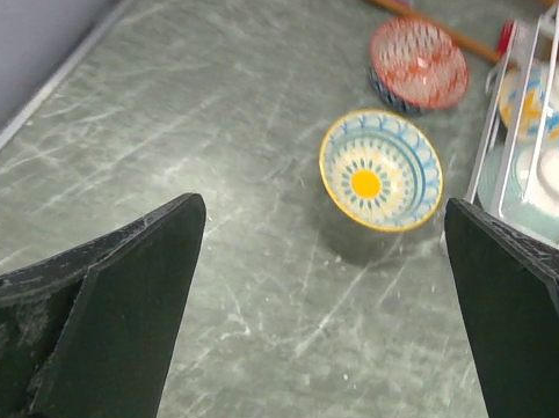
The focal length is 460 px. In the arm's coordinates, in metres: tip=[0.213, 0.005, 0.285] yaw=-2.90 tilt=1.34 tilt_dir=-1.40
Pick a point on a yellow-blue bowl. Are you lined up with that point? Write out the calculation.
Yellow-blue bowl: at (380, 169)
Going straight down, the gripper lands at: (237, 307)
Error right in the picture ≈ 0.133 m
Error up in the picture ≈ 0.141 m
Picture right, in the arm's axes = (cos(yaw), sin(yaw)) = (cos(-2.90), sin(-2.90)) = (-0.971, -0.239)
Picture up, in the arm's axes = (-sin(yaw), cos(yaw)) = (0.239, -0.971)
Move = error right · picture right + error up · picture up = 0.133 · (-0.971, -0.239) + 0.141 · (0.239, -0.971) = (-0.095, -0.169) m
Target = tip + move = (0.213, 0.005) + (-0.095, -0.169) = (0.118, -0.164) m
Length of the move = √((-0.095)² + (-0.169)²) = 0.194 m
Lined up (within 0.02 m)? 0.194 ≥ 0.02, so no
